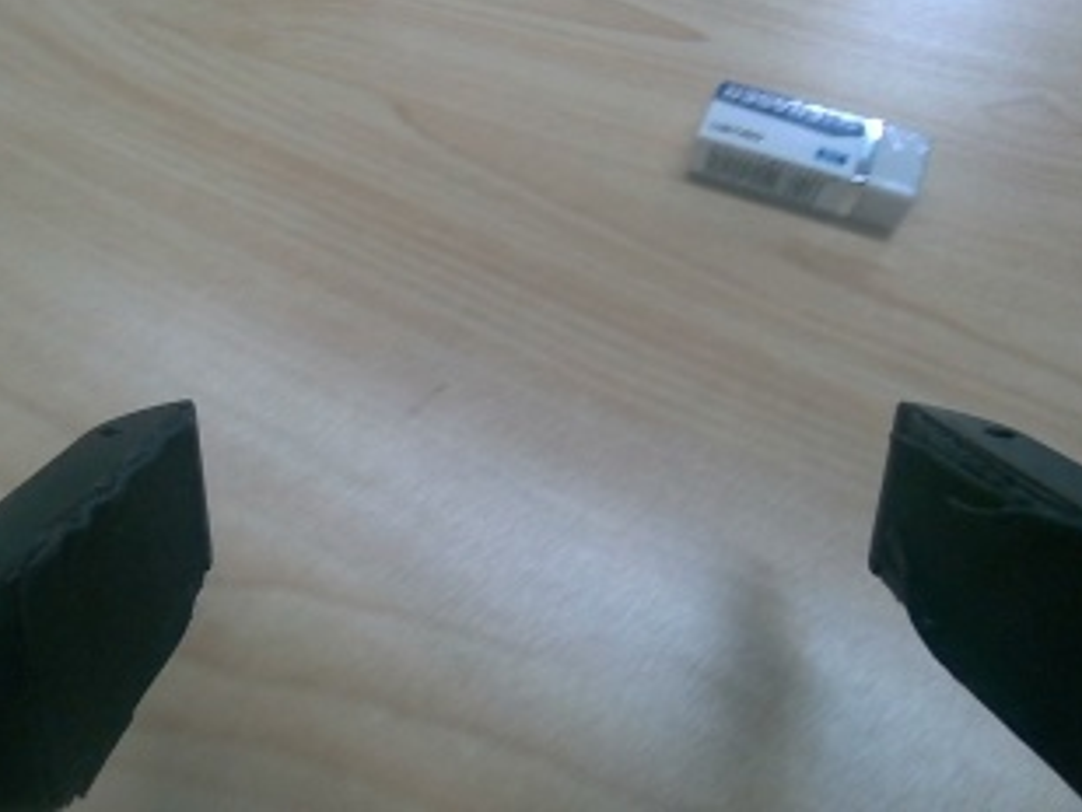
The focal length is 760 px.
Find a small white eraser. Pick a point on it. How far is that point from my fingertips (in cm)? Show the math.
Where the fingertips would meet: pixel (531, 435), depth ~ 11.2 cm
Small white eraser: pixel (824, 159), depth ~ 14.7 cm
Ahead = object depth - fingertip depth = 14.7 - 11.2 = 3.5 cm
Right of the fingertips ~ 6.0 cm
Down from the fingertips ~ -5.2 cm
Straight-line distance = sqrt(ahead**2 + right**2 + down**2) = sqrt(3.5**2 + 6.0**2 + (-5.2)**2) = 8.7 cm
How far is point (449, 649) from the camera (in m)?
0.119
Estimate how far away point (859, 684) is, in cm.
11.4
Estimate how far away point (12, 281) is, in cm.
15.6
